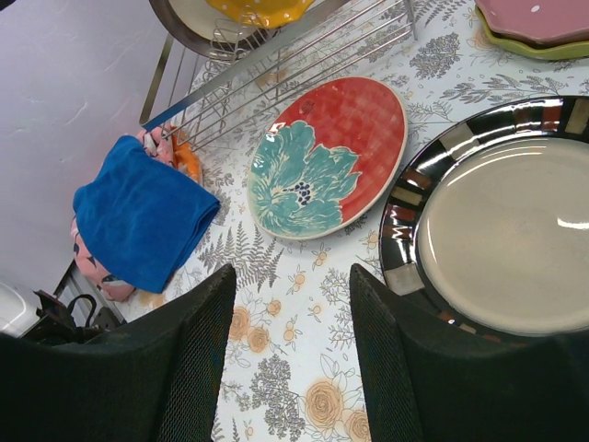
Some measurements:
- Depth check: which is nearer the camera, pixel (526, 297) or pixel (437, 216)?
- pixel (526, 297)
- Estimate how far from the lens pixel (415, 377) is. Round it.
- 7 cm
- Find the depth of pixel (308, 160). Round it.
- 45 cm
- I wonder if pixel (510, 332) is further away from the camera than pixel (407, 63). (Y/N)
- N
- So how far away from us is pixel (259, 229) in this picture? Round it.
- 47 cm
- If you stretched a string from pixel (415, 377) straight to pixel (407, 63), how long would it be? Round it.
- 44 cm
